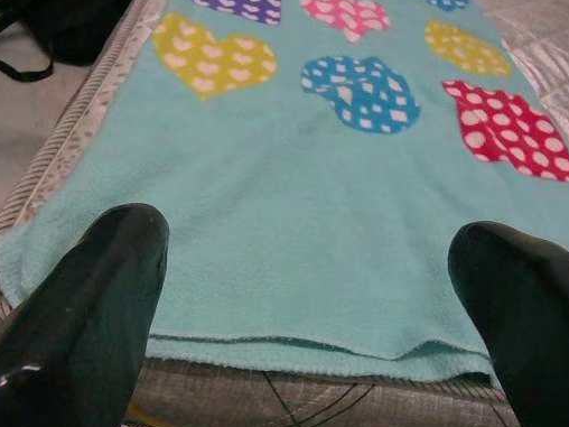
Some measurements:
[request] Compute the depth difference, the point at column 409, row 174 minus the point at column 558, row 319.
[A] 13 inches
[B] 19 inches
[reply] A
[request] How much farther than the point at column 490, row 298 is the point at column 39, row 172 from the camera?
[A] 44 inches
[B] 9 inches
[C] 26 inches
[D] 15 inches
[reply] B
[request] Distance of the point at column 336, row 2 from the lens?
[A] 39 inches
[B] 24 inches
[reply] B
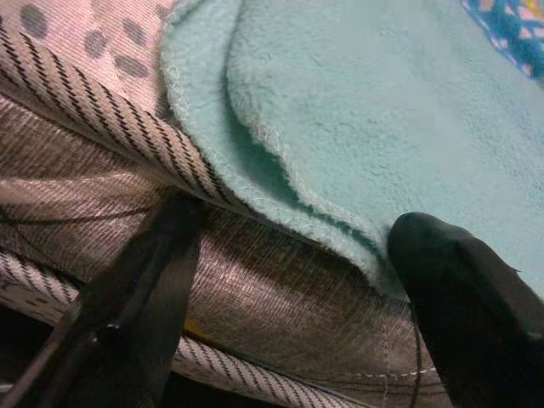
[request] Compute the depth difference, the point at column 387, row 280 minus the point at column 460, row 379. Round it.
[reply] 1 inch.
[request] Distance of the point at column 39, row 96 from the lens?
[A] 5 inches
[B] 3 inches
[C] 2 inches
[D] 1 inch
[reply] B
